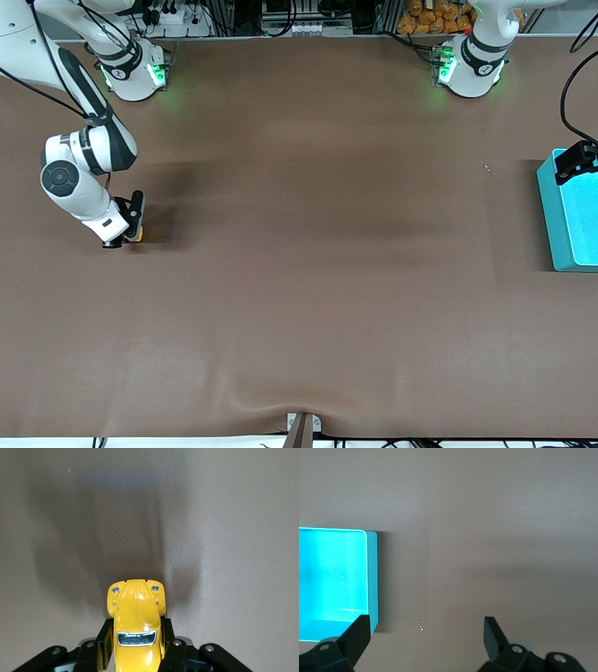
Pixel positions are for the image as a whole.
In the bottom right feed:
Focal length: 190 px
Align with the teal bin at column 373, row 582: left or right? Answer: Left, I think.
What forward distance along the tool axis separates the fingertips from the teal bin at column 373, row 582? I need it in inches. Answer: About 15.8 in.
